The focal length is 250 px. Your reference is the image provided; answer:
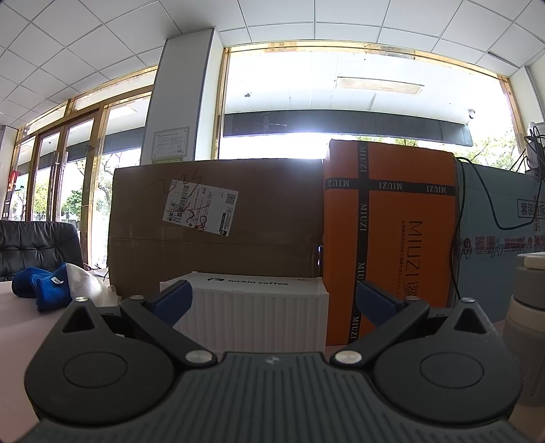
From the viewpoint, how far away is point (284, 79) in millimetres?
2886

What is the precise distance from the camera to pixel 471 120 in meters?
2.972

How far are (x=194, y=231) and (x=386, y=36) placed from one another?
2615mm

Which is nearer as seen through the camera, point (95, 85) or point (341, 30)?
point (341, 30)

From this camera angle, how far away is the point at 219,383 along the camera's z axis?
5.0cm

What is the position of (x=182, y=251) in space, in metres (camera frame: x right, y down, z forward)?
(-0.163, 0.053, 0.435)

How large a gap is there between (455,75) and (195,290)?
3.504m

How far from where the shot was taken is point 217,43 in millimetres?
1996

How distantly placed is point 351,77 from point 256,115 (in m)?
1.551

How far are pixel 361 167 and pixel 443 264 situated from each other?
0.204m

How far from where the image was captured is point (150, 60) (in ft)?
7.172

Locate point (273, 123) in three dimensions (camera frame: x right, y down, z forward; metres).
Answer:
(-0.001, -1.469, 3.620)

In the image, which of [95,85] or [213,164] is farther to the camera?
[95,85]

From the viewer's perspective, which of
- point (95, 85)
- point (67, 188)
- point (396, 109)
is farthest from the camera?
point (396, 109)

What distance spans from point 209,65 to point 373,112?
2.611 m

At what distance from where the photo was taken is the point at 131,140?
3357 mm

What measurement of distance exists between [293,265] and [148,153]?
1.889 meters

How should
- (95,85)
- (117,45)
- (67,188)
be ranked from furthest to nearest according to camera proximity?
(67,188) > (95,85) > (117,45)

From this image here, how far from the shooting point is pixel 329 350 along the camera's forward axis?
329 millimetres

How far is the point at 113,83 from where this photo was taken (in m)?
2.417

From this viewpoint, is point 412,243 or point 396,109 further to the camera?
point 396,109

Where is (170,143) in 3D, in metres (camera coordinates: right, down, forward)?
(-0.812, -0.613, 1.828)

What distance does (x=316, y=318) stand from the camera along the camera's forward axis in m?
0.295
